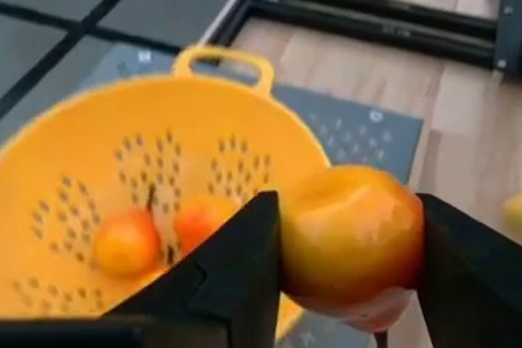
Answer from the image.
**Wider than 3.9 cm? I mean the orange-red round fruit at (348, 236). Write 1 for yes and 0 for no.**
0

